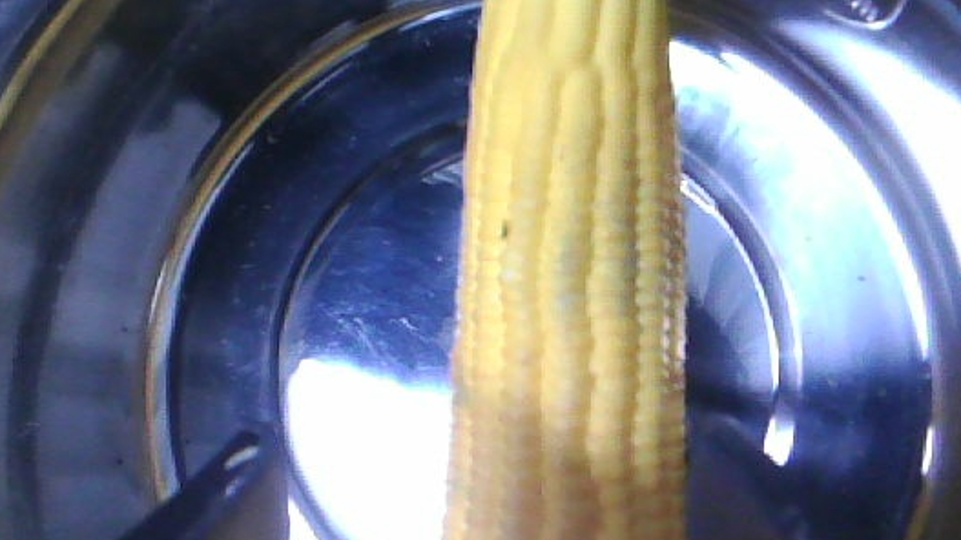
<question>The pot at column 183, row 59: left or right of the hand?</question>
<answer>Left.</answer>
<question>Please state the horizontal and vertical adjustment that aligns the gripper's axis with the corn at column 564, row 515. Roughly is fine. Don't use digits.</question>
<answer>Right by nine millimetres, down by one millimetre.</answer>
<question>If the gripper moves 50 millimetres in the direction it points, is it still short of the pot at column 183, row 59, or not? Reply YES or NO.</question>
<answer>YES.</answer>
